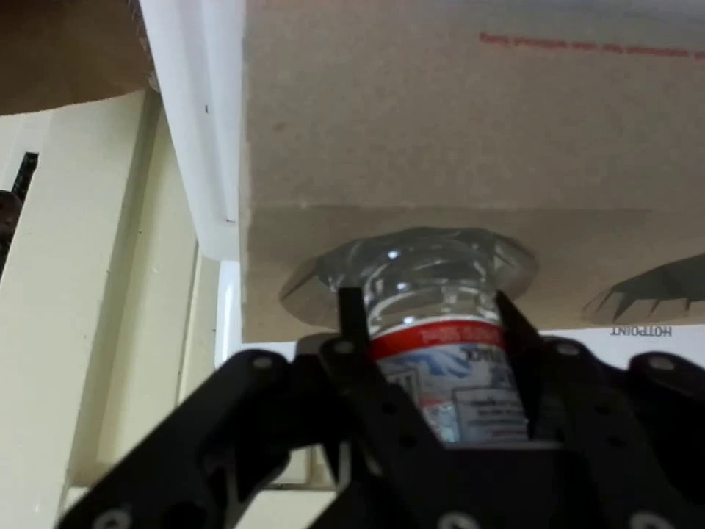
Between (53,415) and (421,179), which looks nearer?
(421,179)

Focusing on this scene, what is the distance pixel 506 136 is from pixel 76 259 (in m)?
0.406

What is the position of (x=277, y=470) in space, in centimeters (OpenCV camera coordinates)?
(-1.7, 4.6, 12.0)

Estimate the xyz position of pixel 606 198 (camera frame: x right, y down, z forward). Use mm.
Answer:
(65, -17, 144)

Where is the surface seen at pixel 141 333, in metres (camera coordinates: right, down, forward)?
(-0.174, 0.057, 0.435)

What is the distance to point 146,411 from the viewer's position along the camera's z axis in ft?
1.335

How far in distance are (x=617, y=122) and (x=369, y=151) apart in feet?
0.213

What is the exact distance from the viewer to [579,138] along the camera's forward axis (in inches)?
5.51

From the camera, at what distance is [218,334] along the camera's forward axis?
14.64 inches

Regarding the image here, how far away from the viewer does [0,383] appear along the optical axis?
39.0cm

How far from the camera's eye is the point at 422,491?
75 mm

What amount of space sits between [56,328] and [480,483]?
412mm

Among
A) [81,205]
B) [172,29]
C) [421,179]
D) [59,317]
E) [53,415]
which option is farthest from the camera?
[81,205]

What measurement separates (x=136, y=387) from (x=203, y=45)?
304mm

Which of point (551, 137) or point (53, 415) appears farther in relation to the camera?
point (53, 415)

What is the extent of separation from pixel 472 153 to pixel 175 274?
373mm

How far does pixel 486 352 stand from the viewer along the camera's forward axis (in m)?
0.136

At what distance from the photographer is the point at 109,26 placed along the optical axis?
0.457 metres

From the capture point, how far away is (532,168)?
13.9 centimetres

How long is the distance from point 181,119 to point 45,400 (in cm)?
27.2

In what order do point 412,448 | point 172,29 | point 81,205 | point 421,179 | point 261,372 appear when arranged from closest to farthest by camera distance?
point 412,448 → point 261,372 → point 421,179 → point 172,29 → point 81,205

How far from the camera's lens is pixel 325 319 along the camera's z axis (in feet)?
0.646

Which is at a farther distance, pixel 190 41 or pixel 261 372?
pixel 190 41
